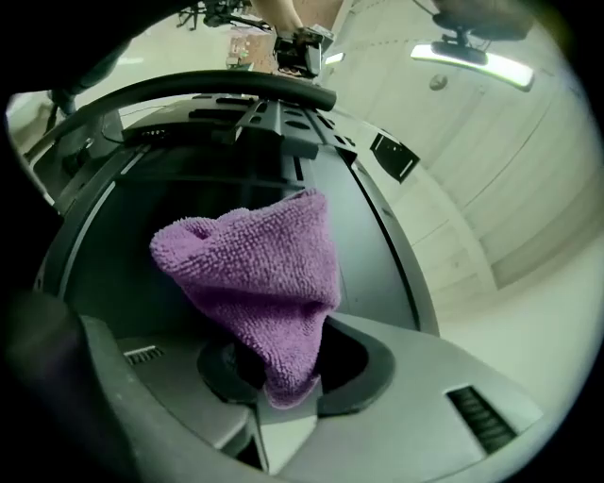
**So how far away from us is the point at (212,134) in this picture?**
Close to 22.6 centimeters.

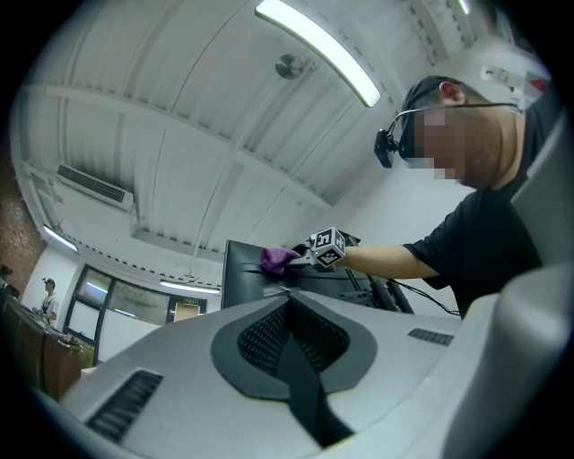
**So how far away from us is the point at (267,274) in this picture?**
Close to 38.8 centimeters.

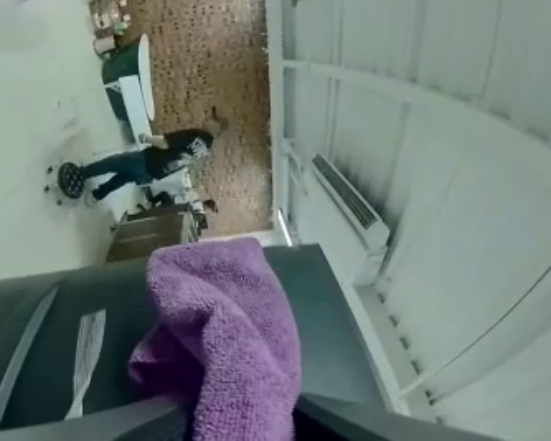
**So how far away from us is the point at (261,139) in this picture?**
Close to 430.6 centimeters.

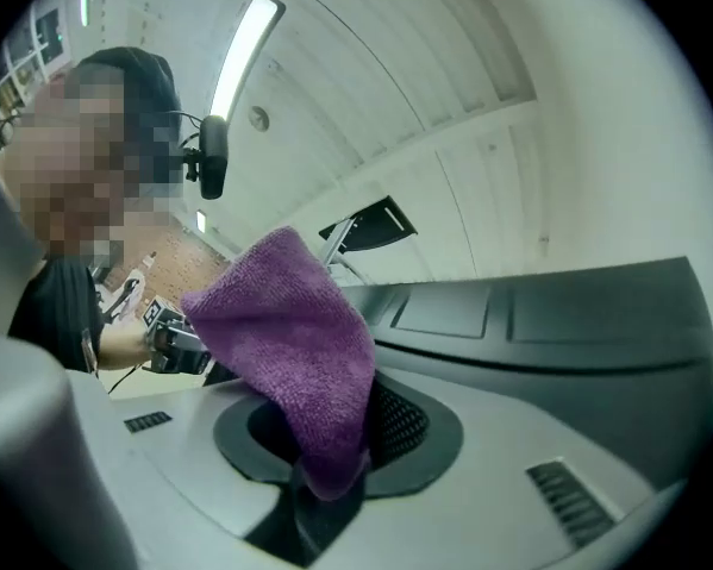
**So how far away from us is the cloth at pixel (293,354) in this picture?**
Close to 7.4 centimeters.

